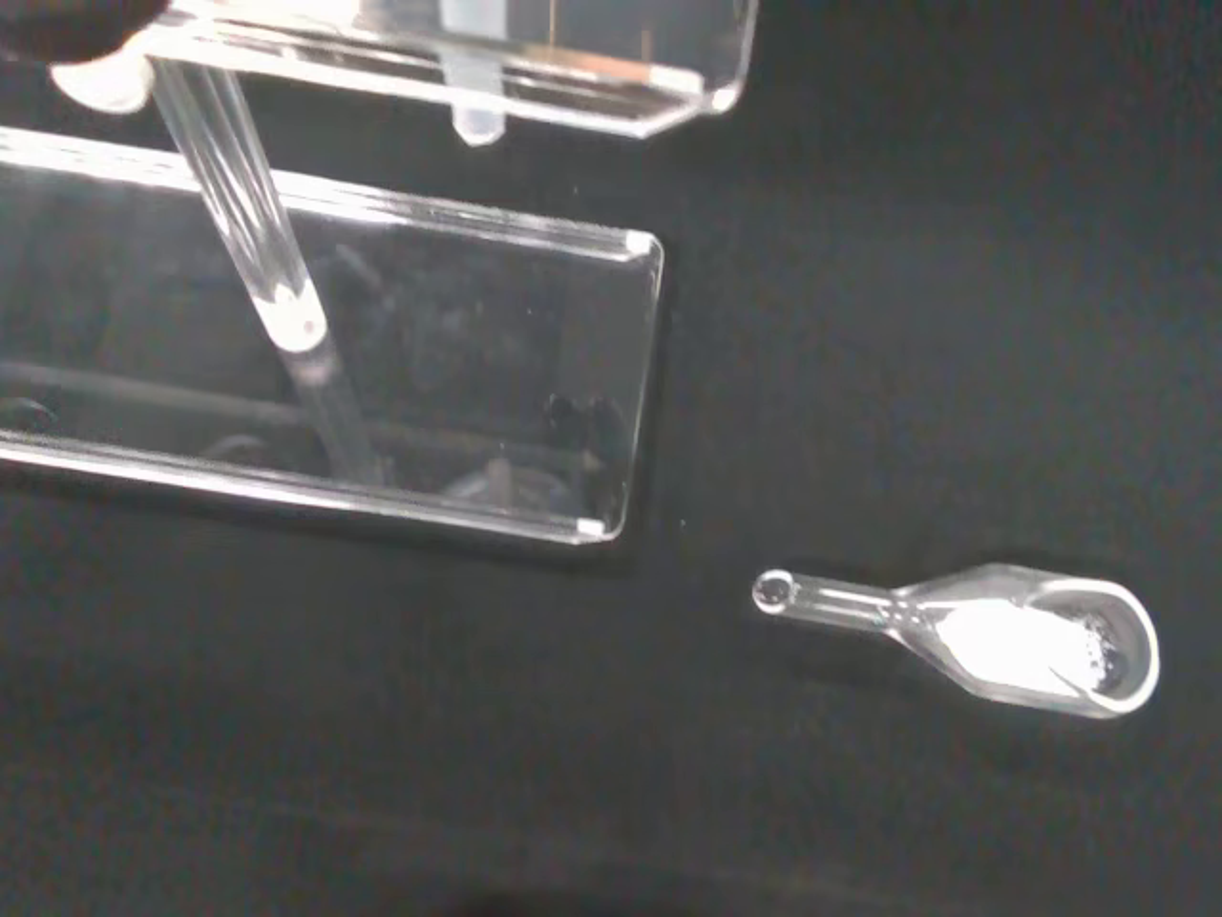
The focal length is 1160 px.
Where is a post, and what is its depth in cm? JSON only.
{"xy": [239, 201], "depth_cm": 26.2}
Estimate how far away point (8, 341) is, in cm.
33.1
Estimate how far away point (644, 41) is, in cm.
15.7
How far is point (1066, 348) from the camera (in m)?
0.356
